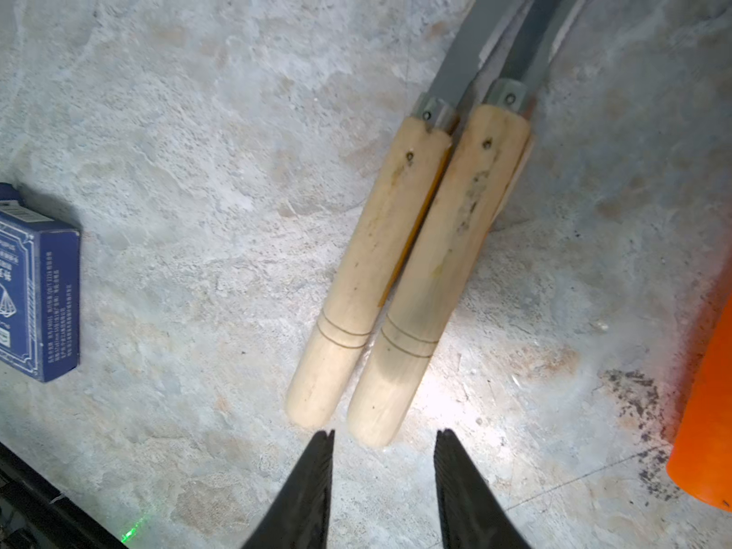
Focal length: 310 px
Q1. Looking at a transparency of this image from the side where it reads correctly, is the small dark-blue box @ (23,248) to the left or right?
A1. Left

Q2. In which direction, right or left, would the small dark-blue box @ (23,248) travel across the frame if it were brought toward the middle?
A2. Right

